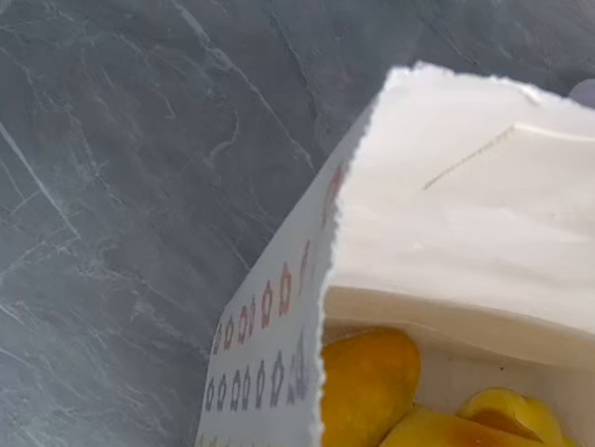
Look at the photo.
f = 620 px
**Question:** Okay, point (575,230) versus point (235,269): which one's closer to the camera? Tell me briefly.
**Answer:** Point (575,230) is closer.

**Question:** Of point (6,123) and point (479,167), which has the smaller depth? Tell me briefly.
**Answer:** Going with point (479,167).

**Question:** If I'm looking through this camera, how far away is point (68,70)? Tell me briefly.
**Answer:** The camera is 37.4 centimetres from point (68,70).

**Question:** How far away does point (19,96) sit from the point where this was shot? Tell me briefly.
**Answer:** It's about 36.3 centimetres away.

